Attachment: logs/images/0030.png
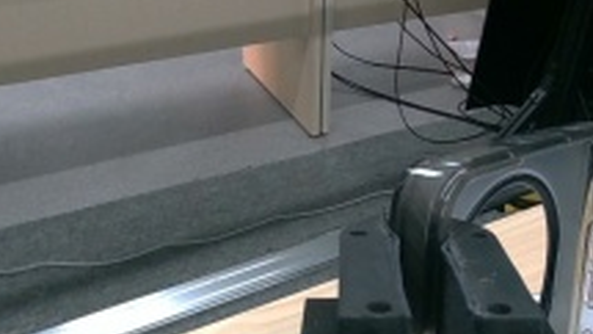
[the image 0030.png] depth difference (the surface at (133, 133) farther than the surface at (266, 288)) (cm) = 56
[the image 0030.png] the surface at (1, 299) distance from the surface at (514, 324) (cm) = 147
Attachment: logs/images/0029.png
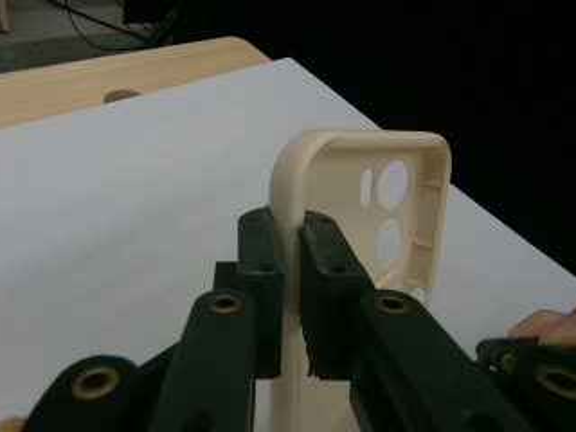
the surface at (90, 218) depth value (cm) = 27
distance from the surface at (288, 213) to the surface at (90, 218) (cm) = 22
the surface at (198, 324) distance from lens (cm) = 6
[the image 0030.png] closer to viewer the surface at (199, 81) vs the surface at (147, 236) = surface at (147, 236)
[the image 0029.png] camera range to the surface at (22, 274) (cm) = 23
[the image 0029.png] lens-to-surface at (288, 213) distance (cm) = 10
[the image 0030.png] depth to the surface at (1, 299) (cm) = 135
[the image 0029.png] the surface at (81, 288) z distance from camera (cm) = 24
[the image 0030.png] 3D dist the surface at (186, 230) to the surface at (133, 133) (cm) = 52
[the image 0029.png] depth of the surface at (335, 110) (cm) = 49
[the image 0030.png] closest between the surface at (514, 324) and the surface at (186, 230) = surface at (514, 324)
